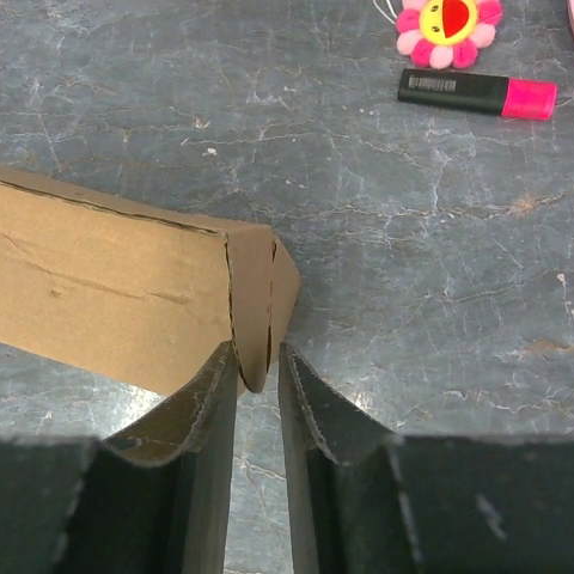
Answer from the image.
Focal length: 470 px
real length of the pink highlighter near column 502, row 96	0.105m
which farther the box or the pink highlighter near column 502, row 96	the pink highlighter
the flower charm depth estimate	0.331m
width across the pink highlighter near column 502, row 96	0.025m
